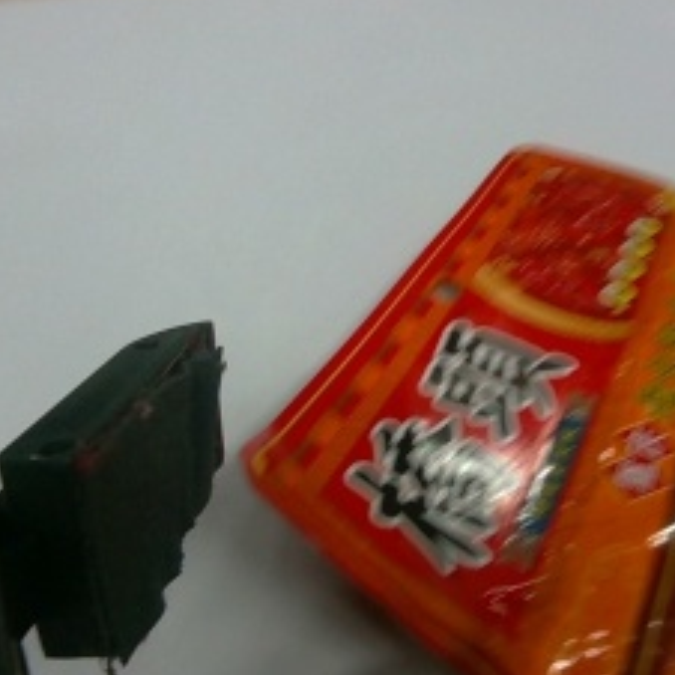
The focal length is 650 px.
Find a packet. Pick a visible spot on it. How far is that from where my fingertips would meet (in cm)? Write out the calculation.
Where the fingertips would meet: at (471, 378), depth ≈ 11.2 cm
Packet: at (476, 461), depth ≈ 14.0 cm
Ahead = object depth − fingertip depth = 14.0 − 11.2 = 2.8 cm
Right of the fingertips ≈ 0.4 cm
Down from the fingertips ≈ 2.0 cm
Total distance = √(ahead² + right² + down²) = √(2.8² + 0.4² + 2.0²) = 3.5 cm
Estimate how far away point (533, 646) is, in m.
0.11
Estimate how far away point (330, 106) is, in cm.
24.2
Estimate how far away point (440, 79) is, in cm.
26.5
